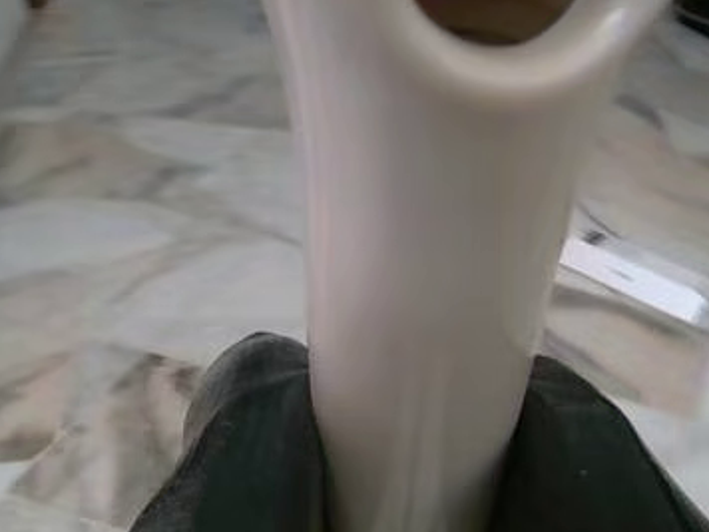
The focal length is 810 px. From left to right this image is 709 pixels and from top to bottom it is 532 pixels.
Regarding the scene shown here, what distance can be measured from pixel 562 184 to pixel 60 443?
44.21 inches

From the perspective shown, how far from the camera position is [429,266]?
0.206ft

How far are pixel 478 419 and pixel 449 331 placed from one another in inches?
0.49

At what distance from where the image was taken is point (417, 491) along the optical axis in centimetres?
7.8

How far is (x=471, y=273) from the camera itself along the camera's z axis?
0.064 m

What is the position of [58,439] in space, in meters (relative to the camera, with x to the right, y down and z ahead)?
(-0.402, 0.236, 1.086)

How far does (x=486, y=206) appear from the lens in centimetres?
6.1

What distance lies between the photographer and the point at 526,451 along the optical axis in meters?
0.080

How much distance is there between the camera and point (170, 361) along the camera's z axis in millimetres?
1216

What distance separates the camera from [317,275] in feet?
0.231

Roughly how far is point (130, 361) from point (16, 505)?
284 millimetres

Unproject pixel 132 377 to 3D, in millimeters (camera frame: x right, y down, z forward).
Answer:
(-328, 165, 1190)

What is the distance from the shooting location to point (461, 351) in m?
0.068

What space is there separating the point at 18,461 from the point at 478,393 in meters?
1.107

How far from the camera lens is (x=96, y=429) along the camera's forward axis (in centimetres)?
110.1

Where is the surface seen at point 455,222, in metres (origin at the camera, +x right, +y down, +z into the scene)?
(0.007, -0.003, 0.061)

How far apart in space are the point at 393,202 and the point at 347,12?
15 mm
